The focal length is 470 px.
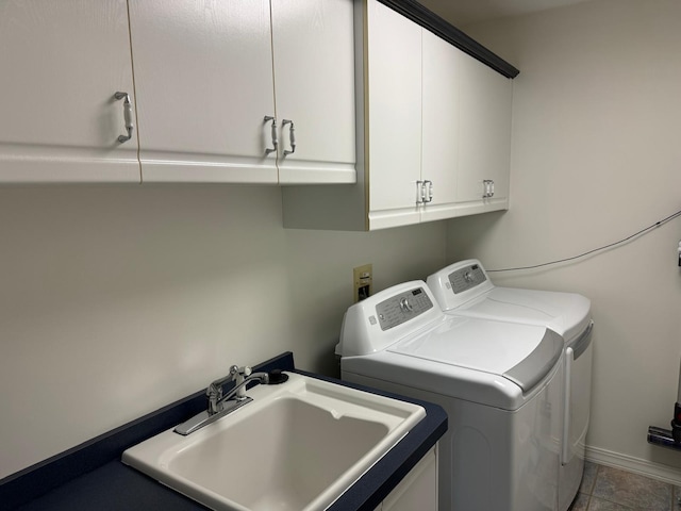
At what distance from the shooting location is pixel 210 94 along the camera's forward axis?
3.27 feet

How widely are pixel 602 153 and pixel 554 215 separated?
0.38m

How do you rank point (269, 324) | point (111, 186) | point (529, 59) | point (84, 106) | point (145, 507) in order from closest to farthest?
1. point (84, 106)
2. point (145, 507)
3. point (111, 186)
4. point (269, 324)
5. point (529, 59)

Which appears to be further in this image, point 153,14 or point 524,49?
point 524,49

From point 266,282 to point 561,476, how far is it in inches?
56.9

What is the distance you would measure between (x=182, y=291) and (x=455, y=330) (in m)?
1.09

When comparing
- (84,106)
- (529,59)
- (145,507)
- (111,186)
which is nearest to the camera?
(84,106)

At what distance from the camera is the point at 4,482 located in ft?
3.25

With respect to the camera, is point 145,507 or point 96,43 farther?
point 145,507

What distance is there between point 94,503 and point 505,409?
1102 mm

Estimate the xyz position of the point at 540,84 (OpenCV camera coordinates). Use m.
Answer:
(1.06, -0.91, 2.47)

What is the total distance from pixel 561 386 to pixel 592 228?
40.9 inches

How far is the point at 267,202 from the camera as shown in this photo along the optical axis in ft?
5.32

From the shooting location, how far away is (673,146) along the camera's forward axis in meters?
2.21

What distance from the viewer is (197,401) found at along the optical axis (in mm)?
1387

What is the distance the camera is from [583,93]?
238 centimetres

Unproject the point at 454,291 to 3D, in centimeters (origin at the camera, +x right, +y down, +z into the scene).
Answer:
(56, 17, 227)

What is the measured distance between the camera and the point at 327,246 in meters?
1.90

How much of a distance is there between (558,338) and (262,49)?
4.88 ft

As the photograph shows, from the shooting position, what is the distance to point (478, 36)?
2.62 meters

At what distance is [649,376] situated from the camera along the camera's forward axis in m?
2.39

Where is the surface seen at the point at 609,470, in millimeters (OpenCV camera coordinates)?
(1444, 1152, 2504)

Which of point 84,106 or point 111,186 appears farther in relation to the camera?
point 111,186
